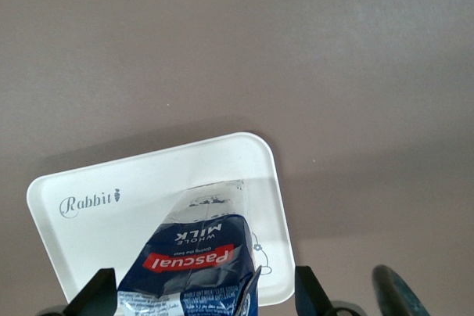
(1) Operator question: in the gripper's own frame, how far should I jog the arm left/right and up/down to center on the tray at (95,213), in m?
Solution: 0.146 meters left; 0.027 meters down
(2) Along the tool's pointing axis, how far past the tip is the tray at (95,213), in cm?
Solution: Approximately 20.4 centimeters
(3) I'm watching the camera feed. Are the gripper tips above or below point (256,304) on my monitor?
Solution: Above
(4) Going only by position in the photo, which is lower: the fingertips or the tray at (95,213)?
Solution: The fingertips
